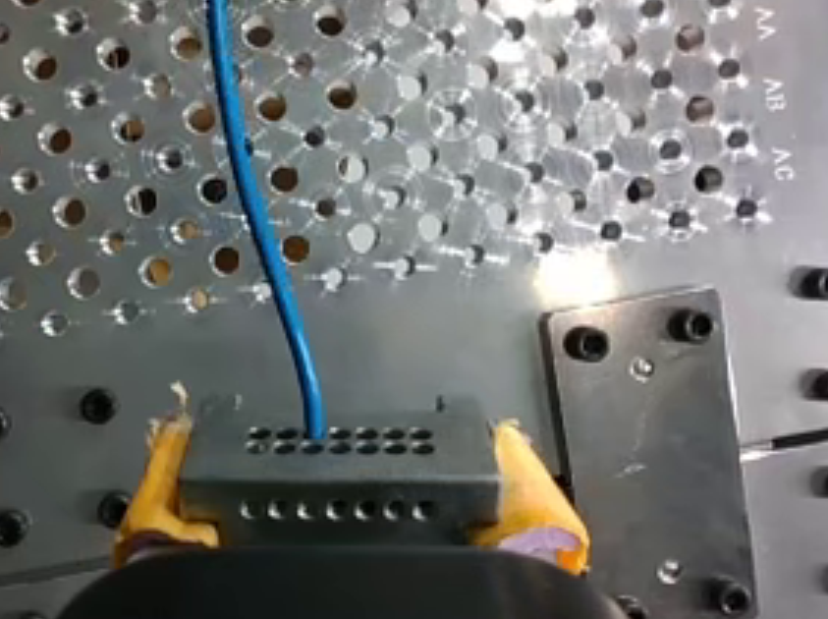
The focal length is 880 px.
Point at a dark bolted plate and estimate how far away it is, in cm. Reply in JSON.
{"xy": [646, 443], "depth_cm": 25.8}
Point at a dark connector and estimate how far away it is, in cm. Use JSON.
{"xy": [337, 473], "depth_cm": 11.1}
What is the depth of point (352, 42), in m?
0.247
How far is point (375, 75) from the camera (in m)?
0.249
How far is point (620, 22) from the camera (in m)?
0.251
